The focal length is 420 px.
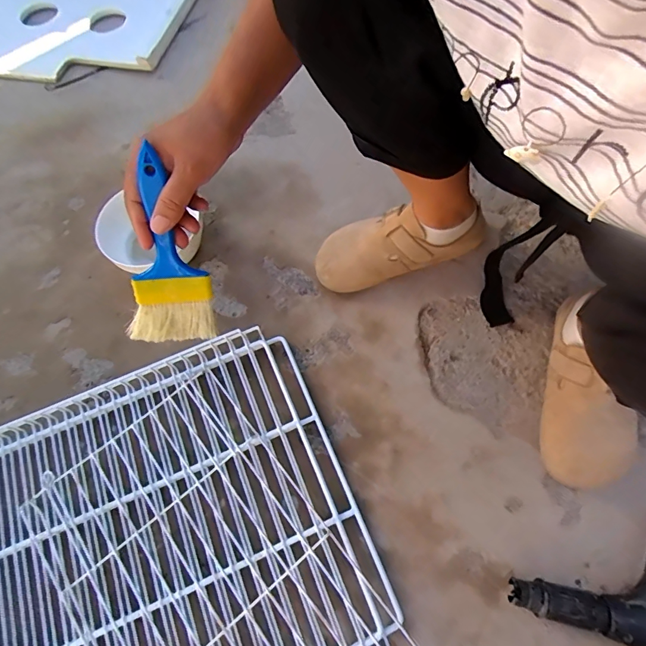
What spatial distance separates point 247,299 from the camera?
24.01 inches

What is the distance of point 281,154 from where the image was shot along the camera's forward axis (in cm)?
70.2

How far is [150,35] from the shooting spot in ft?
2.90

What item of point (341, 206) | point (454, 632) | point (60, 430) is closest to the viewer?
point (454, 632)

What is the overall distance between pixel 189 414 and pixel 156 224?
0.860 ft

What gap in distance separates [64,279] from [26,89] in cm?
44.2

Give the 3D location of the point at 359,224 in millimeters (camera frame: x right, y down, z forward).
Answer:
(52, -141, 607)

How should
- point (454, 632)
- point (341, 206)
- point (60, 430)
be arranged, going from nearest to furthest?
point (454, 632) < point (60, 430) < point (341, 206)

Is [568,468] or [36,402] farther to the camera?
[36,402]

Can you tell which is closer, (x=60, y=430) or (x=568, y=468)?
(x=568, y=468)

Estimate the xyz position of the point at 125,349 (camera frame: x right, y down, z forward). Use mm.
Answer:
(-267, 36, 573)

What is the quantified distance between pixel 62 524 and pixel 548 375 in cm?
60.4

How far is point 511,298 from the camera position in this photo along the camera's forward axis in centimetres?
58.6

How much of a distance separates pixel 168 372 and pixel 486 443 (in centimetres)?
40.9

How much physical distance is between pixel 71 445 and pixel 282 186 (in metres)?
0.48

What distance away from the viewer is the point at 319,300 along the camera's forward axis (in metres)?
0.61

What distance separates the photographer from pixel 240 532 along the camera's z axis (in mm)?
476

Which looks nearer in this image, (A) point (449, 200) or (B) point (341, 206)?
(A) point (449, 200)

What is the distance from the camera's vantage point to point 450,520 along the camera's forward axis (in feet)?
1.59

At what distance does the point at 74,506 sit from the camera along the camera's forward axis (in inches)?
19.41

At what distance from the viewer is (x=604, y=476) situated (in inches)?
18.32

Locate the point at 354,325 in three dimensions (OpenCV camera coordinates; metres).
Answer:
(0.043, 0.004, 0.585)

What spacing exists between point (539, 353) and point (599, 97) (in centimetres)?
44.1
